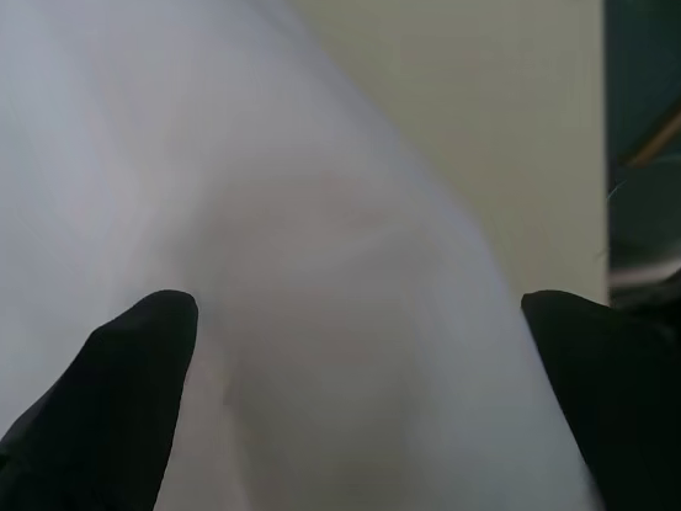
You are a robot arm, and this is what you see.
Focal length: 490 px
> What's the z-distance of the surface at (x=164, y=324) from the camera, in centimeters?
Looks like 8.0 cm.
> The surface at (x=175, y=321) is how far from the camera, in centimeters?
It's about 8.4 cm away.
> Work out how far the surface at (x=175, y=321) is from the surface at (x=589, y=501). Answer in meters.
Close to 0.069 m.
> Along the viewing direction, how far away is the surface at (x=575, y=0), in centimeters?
18.4 cm from the camera.
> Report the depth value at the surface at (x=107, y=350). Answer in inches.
2.7 in from the camera.
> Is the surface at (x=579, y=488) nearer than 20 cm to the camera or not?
yes
